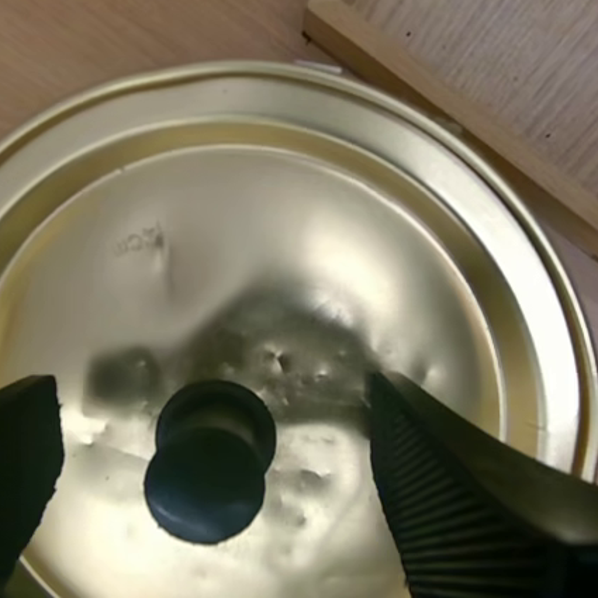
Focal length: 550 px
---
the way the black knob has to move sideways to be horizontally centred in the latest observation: right.
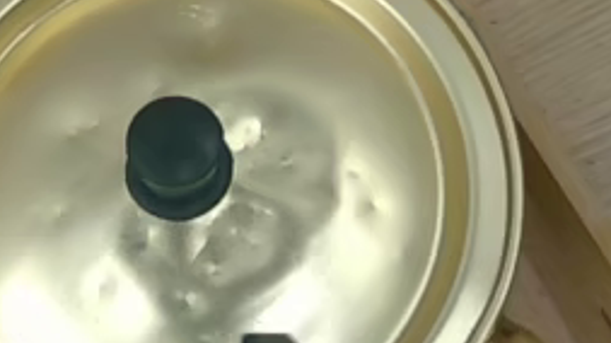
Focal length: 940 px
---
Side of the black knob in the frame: left.
